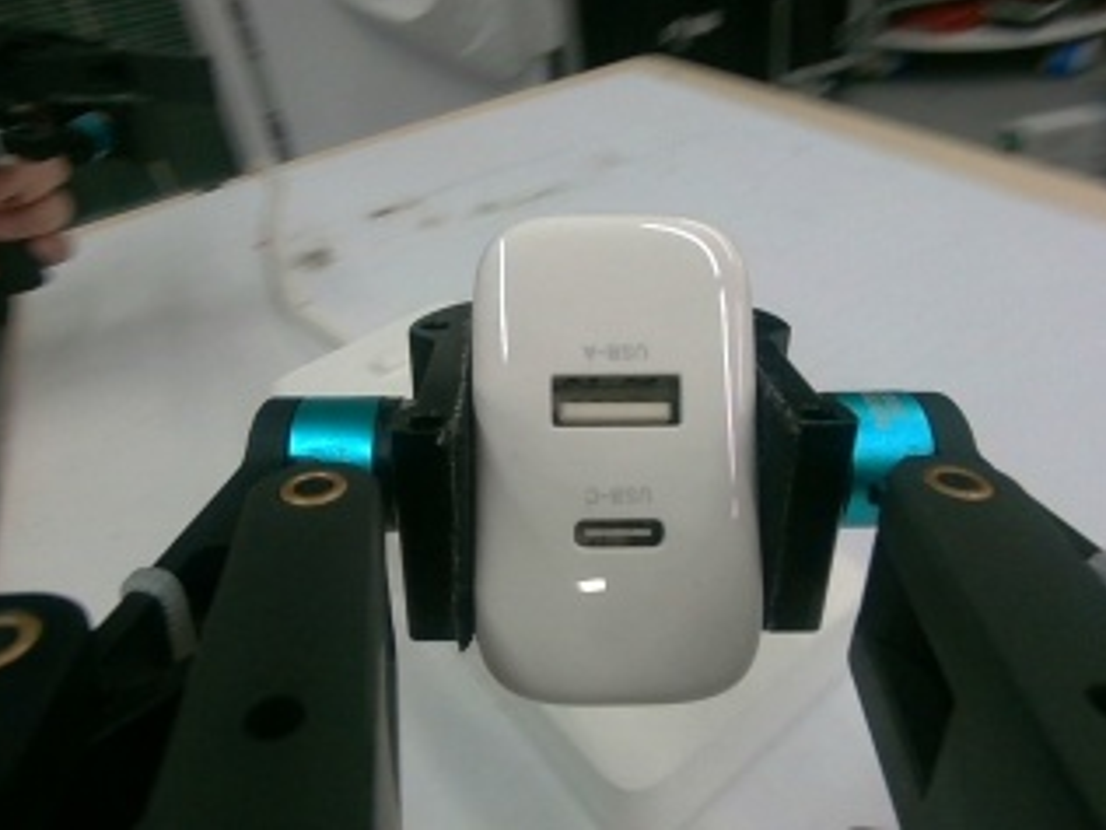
the white charger width (m): 0.035
distance from camera to the white charger (m): 0.097
approx. length of the white charger (m): 0.062
